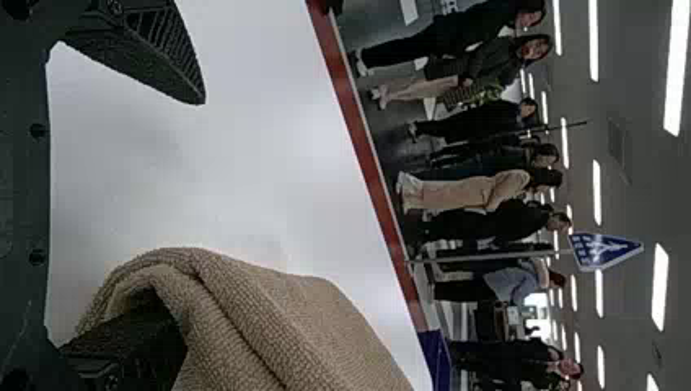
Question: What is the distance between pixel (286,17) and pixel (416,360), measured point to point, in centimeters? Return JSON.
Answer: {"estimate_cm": 62.5}

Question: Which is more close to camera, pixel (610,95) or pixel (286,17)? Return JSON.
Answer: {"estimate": "pixel (286,17)"}

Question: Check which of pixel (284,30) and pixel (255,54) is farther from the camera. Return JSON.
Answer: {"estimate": "pixel (284,30)"}

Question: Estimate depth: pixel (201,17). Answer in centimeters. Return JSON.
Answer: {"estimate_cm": 26.9}

